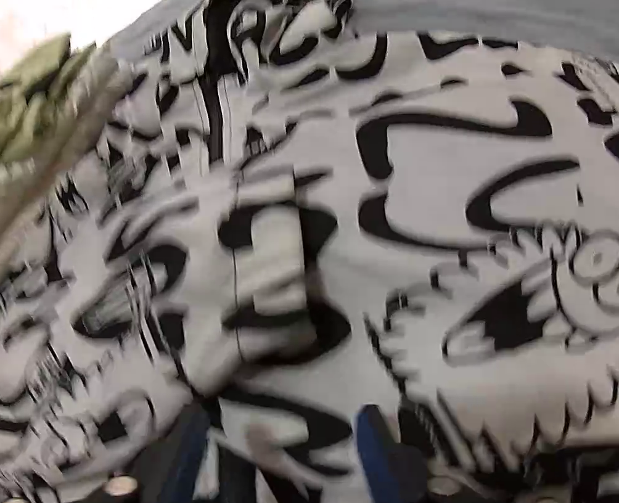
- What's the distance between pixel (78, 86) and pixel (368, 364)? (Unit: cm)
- 45.6 cm
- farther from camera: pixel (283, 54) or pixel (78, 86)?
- pixel (78, 86)
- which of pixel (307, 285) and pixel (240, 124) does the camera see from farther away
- pixel (240, 124)
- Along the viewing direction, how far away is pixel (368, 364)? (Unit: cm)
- 14.8 cm
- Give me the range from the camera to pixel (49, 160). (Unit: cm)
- 32.8 cm
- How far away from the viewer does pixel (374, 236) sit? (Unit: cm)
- 17.8 cm
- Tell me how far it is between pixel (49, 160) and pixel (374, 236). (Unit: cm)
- 35.7 cm
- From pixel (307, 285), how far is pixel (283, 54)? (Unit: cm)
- 21.0 cm
